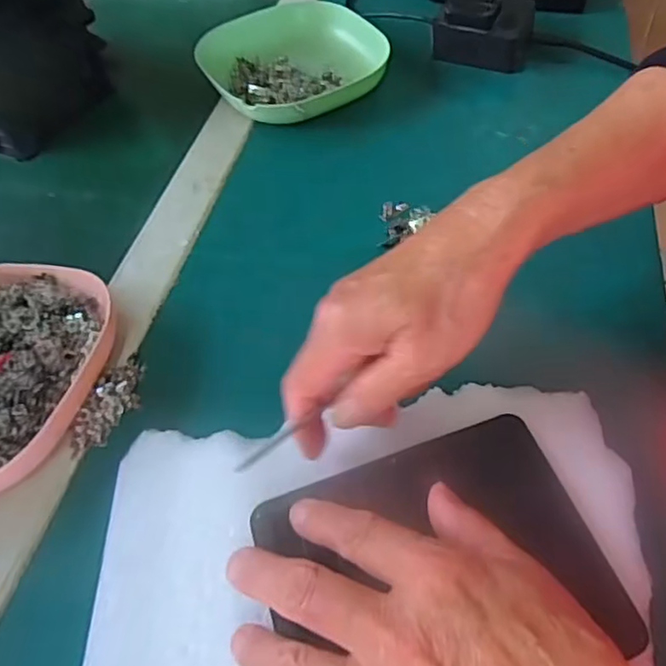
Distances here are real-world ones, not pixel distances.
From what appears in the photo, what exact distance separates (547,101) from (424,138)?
0.11 m

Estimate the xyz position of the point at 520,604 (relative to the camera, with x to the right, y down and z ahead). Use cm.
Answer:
(6.4, 9.0, 21.5)

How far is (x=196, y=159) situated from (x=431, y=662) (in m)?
0.37

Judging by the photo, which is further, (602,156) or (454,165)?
(454,165)

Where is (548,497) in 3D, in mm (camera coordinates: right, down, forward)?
(101, 75, 287)

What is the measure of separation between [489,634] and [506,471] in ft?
0.32

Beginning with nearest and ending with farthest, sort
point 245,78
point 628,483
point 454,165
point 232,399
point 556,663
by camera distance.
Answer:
point 556,663 < point 628,483 < point 232,399 < point 454,165 < point 245,78

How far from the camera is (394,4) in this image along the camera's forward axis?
577mm

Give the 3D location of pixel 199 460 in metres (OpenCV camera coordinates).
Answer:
(-0.061, 0.059, 0.322)

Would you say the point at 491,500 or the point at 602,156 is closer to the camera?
the point at 602,156

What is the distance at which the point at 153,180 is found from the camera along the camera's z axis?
1.591 ft

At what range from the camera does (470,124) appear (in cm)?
46.4

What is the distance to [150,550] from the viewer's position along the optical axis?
0.985 feet

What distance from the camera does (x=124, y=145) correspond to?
51.7cm

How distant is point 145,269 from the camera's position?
0.41 meters

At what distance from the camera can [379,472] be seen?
11.68 inches

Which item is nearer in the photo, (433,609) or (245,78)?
(433,609)

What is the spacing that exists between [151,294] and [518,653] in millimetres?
285

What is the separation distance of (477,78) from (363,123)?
11.4 cm

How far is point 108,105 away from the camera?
534mm

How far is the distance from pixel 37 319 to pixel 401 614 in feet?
0.87

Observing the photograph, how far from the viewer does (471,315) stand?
245 mm

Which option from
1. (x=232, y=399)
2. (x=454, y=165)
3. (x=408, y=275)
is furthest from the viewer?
(x=454, y=165)
